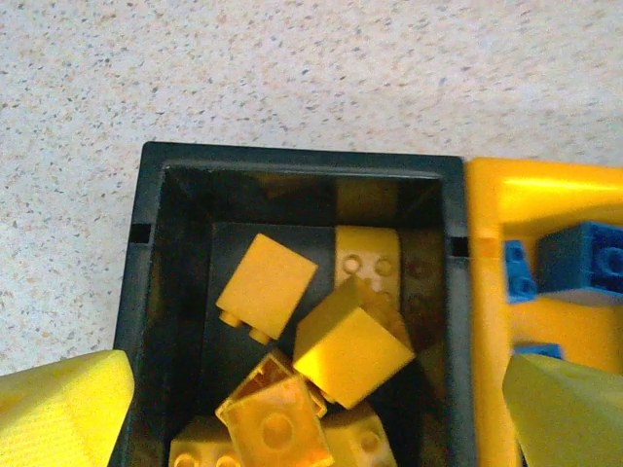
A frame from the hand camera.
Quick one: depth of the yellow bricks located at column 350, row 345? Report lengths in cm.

14.8

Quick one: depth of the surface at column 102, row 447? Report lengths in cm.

8.4

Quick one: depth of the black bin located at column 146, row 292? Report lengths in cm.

12.7

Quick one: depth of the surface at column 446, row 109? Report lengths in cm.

23.2

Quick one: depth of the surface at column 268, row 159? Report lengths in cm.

13.9

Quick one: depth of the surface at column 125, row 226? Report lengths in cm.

21.1

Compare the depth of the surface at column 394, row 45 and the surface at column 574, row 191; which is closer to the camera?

surface at column 574, row 191

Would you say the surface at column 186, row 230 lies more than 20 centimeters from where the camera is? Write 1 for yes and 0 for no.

0

